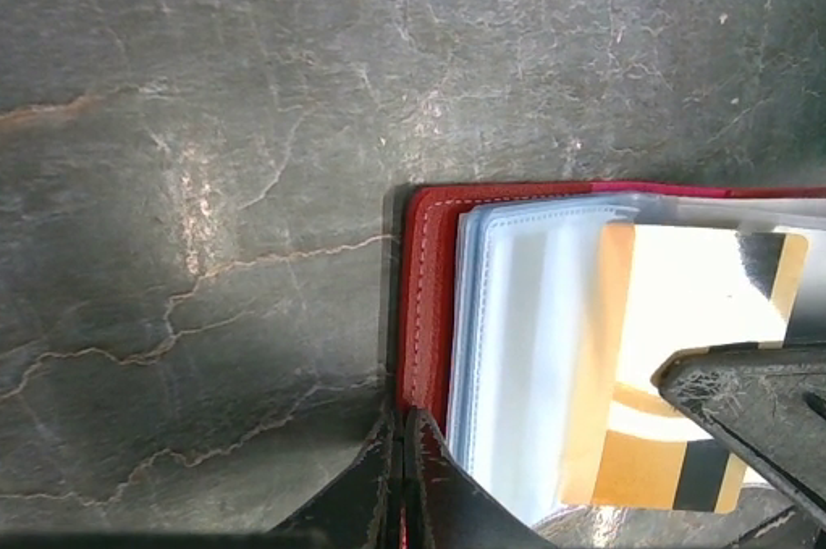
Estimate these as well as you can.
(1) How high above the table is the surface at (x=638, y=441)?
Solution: About 21 millimeters
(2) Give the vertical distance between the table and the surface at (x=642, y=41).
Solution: About 0 millimeters
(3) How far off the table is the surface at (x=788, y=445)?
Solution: About 51 millimeters
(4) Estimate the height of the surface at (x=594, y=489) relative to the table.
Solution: About 16 millimeters
